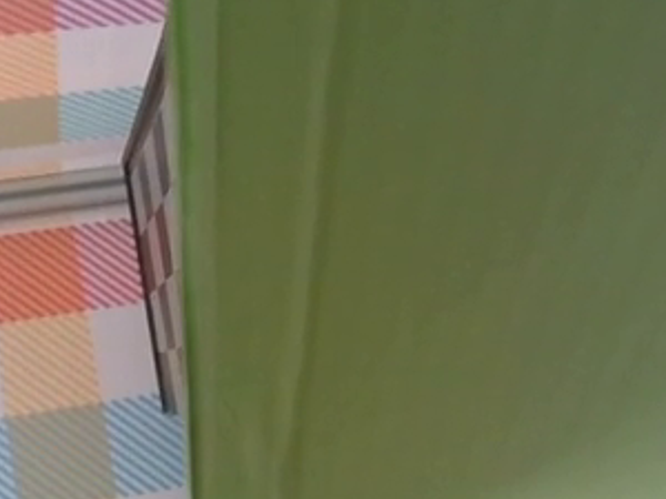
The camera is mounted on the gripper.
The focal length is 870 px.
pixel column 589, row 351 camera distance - 4 in
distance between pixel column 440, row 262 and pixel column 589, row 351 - 1 in
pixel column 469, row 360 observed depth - 4 in
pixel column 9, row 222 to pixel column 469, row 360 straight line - 30 in
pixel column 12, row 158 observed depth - 29 in
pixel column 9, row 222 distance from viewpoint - 31 in
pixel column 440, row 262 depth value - 4 in
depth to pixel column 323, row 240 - 4 in
